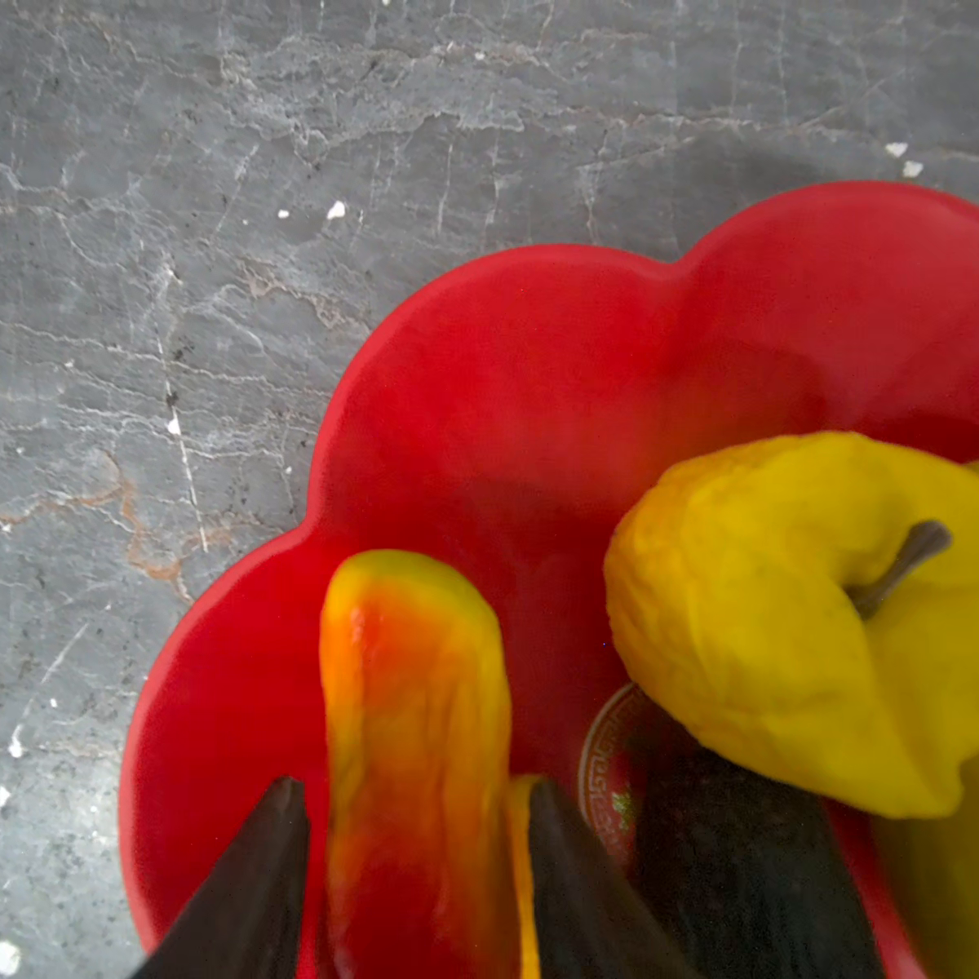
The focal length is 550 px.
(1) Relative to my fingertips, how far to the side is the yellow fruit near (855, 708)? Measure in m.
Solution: 0.068 meters to the right
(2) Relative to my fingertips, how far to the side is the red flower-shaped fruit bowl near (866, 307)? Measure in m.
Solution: 0.094 meters to the right
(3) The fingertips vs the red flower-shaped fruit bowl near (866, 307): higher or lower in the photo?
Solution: lower
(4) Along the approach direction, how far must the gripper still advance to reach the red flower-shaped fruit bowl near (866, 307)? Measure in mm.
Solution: 57 millimeters
